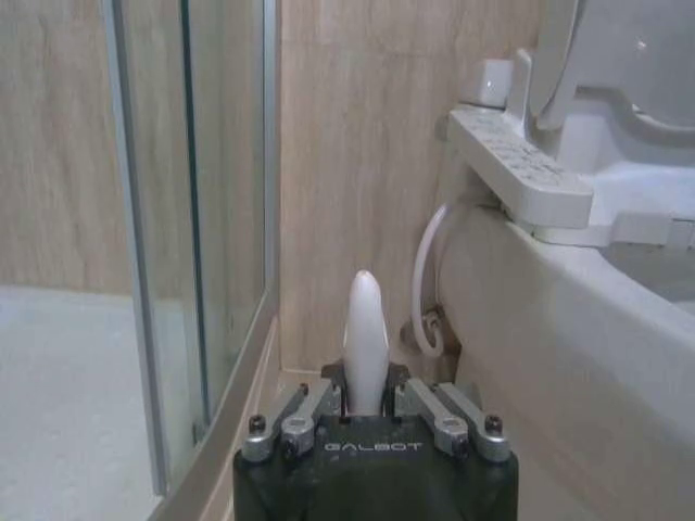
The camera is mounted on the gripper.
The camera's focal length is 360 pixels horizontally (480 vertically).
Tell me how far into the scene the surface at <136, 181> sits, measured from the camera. I'd estimate 0.342 metres.
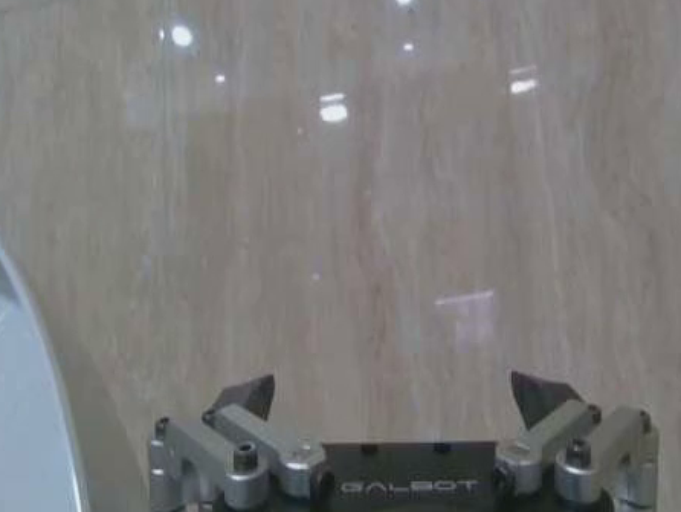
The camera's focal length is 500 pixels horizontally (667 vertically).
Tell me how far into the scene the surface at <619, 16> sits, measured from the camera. I'd estimate 0.347 metres.
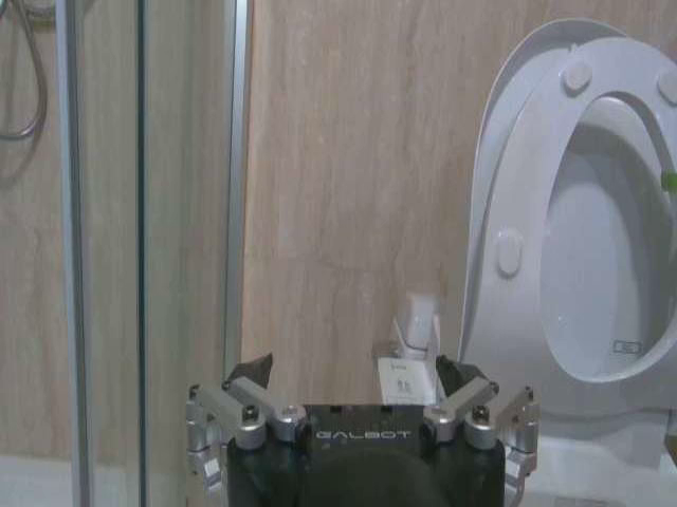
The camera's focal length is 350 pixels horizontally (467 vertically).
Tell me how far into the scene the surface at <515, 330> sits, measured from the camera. I'd estimate 0.387 metres.
